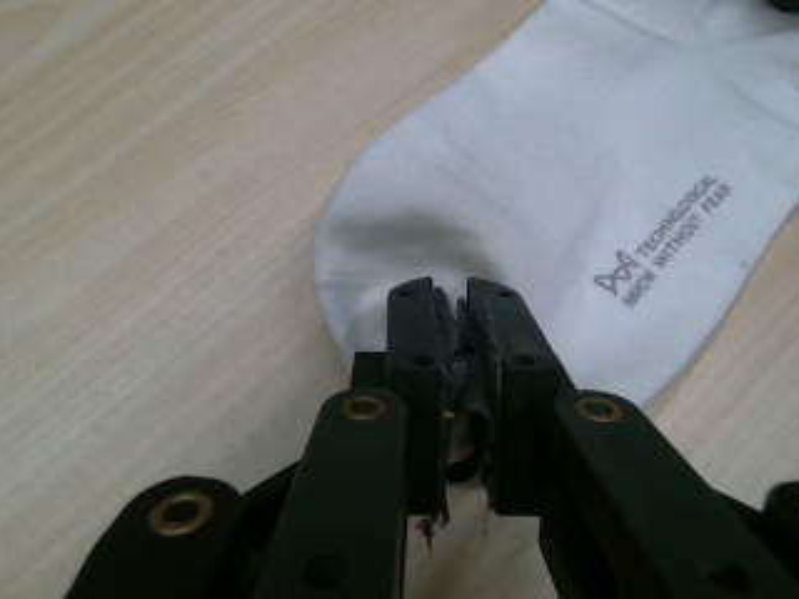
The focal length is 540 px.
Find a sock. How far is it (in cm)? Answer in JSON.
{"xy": [593, 180], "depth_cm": 11.7}
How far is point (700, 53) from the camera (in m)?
0.150
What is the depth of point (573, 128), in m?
0.125
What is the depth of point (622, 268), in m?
0.105
